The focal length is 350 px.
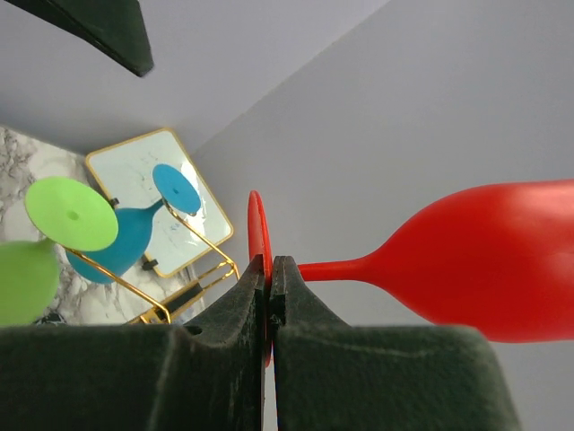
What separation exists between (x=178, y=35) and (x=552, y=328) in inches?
27.52

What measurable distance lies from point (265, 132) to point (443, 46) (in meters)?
0.421

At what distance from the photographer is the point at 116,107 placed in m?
0.723

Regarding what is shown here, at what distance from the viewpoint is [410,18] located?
2.422 ft

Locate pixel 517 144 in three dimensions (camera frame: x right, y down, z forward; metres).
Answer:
(0.400, -0.128, 0.612)

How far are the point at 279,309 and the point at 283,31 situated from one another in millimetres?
763

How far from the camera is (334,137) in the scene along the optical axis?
2.549 feet

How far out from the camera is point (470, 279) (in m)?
0.144

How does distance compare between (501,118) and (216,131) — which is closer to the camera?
(501,118)

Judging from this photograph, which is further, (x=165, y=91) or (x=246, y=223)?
(x=246, y=223)

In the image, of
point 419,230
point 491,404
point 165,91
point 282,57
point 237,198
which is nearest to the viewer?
point 491,404

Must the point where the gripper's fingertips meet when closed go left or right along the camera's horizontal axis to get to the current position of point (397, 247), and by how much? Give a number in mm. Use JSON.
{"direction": "right", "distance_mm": 55}

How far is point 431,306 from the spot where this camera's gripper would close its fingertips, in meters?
0.073

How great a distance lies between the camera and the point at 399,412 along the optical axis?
1.15 inches

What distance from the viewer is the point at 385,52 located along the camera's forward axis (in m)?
0.752

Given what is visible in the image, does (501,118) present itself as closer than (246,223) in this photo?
Yes

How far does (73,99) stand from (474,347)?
80.1 centimetres

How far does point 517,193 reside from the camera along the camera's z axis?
0.499ft

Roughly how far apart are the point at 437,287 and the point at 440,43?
2.332 feet

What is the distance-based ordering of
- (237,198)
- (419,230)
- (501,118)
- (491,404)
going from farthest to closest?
(237,198) > (501,118) > (419,230) > (491,404)

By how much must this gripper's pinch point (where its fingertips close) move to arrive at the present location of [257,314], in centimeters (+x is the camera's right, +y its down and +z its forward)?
(-0.1, 0.6, -6.0)

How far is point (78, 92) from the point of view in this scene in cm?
66.0

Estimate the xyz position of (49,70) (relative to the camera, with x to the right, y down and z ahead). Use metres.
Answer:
(-0.412, -0.252, 0.601)

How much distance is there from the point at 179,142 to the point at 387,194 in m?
0.492

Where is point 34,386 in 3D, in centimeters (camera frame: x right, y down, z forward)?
(-2.2, 1.5, 3.1)

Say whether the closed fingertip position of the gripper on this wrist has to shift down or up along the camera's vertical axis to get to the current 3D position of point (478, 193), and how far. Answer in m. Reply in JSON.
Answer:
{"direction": "up", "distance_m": 0.029}

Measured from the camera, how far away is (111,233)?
30.9 cm
